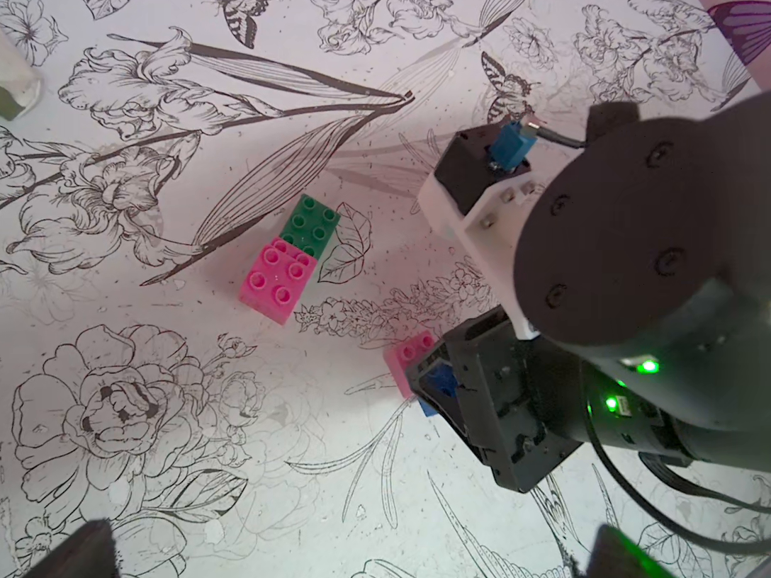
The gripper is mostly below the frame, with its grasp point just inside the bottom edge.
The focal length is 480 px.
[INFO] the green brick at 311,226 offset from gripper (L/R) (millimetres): left 29
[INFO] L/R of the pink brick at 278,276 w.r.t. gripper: left
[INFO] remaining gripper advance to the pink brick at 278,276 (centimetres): 17.8
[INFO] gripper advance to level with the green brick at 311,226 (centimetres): 24.8
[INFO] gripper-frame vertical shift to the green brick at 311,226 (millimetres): down 29
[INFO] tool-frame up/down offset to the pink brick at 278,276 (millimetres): down 31
